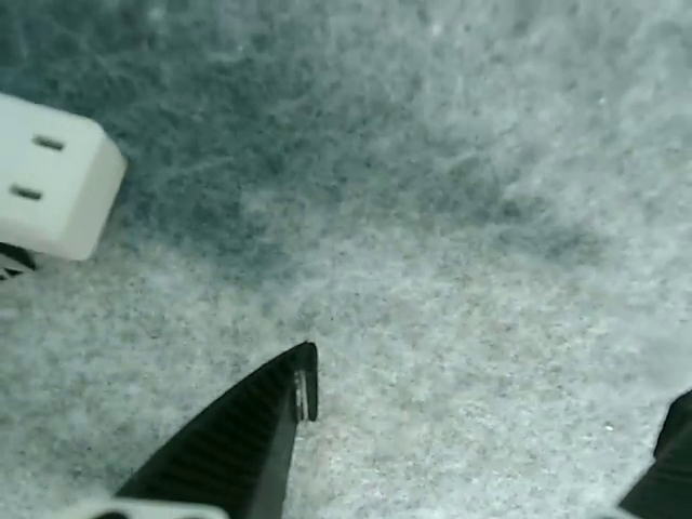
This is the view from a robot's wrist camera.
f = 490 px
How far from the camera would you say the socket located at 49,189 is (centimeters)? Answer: 10.0 centimeters
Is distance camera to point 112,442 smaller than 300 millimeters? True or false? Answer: True
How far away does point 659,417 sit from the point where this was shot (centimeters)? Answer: 15.1 centimeters
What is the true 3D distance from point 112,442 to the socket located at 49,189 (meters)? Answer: 0.095 meters
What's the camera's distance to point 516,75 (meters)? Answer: 0.112 meters
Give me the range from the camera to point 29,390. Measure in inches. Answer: 5.9 inches
